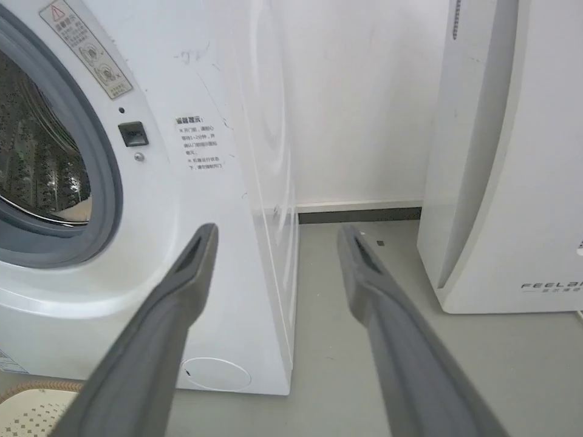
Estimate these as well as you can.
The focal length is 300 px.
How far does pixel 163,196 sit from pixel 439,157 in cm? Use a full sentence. A string stretched from pixel 439,157 to pixel 163,196 would measure 48.8 centimeters.
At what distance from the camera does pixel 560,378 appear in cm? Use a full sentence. Pixel 560,378 is at a depth of 50.8 centimeters.
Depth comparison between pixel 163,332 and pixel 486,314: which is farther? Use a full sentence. Comparing how far pixel 163,332 and pixel 486,314 are from the camera, the farther is pixel 486,314.
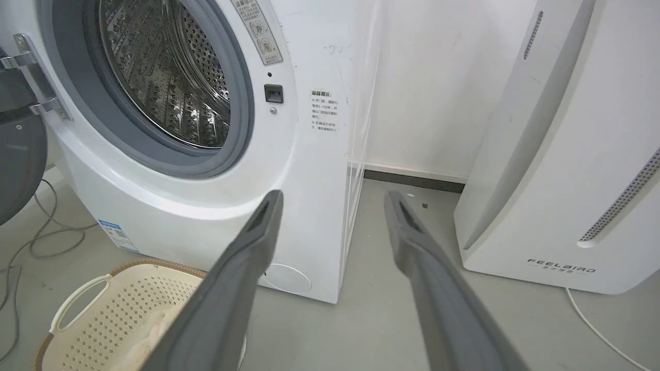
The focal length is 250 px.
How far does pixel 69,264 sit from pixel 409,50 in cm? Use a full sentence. A string stretched from pixel 409,50 to pixel 69,264 would measure 108.8 centimeters.
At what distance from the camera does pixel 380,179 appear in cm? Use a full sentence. Pixel 380,179 is at a depth of 95.1 centimeters.
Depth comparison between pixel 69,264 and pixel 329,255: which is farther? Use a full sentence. Comparing how far pixel 69,264 and pixel 329,255 are from the camera, the farther is pixel 69,264.
